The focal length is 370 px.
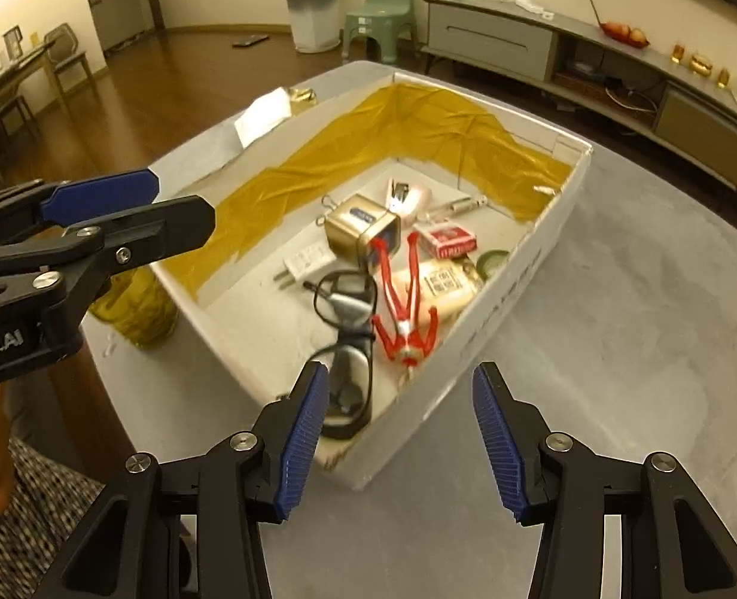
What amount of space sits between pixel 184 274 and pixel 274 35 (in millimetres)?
3053

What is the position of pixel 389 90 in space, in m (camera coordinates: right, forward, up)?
(0.019, 0.346, 0.220)

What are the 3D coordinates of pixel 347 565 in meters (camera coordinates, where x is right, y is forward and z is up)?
(-0.018, 0.203, -0.180)

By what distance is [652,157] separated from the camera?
1.138 meters

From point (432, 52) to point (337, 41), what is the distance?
879mm

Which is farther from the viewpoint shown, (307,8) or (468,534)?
(307,8)

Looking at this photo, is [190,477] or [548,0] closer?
[190,477]

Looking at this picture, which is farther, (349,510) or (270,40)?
(270,40)

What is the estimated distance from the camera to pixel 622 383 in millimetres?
254

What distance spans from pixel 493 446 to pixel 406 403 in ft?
0.256

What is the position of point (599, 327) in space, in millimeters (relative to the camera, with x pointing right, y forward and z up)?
(208, 287, -28)

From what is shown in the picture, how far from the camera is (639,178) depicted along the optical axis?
0.408 meters

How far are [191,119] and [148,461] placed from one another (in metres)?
2.001

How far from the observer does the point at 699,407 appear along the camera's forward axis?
0.735 ft

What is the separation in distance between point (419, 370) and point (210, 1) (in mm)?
4258

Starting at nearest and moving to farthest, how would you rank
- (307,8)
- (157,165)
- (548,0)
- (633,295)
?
(633,295)
(157,165)
(548,0)
(307,8)

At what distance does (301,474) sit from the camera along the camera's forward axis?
3.22 inches

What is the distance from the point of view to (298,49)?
2004 millimetres

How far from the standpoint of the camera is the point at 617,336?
0.279m

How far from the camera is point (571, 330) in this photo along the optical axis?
28.9 centimetres

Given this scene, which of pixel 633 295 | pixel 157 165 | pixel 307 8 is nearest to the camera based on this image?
pixel 633 295

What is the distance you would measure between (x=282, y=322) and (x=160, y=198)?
0.970ft

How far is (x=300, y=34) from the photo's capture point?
6.193 feet
